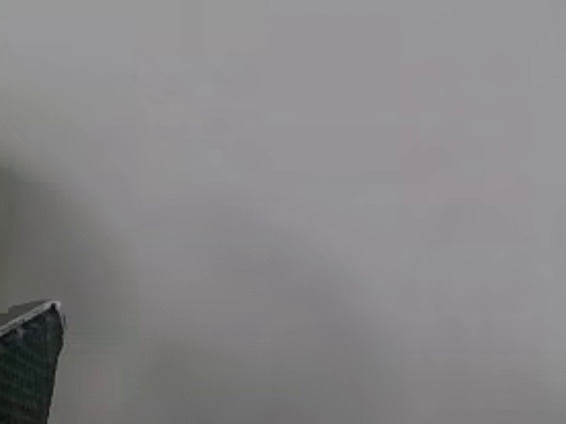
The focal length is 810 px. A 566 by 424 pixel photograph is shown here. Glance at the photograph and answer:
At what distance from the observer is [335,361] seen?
15.6cm

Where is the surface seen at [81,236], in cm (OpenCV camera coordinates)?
(-4.1, 0.5, 16.4)

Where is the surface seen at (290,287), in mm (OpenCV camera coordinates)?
(1, 16, 167)

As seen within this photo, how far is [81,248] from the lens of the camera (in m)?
0.161

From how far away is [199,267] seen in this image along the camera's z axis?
0.545ft

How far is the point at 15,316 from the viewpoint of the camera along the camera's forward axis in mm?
90

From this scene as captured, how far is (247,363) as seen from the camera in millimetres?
151

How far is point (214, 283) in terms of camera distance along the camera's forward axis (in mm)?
164

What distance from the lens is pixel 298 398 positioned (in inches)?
5.83

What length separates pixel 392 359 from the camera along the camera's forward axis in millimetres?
158

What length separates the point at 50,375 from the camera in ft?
0.322
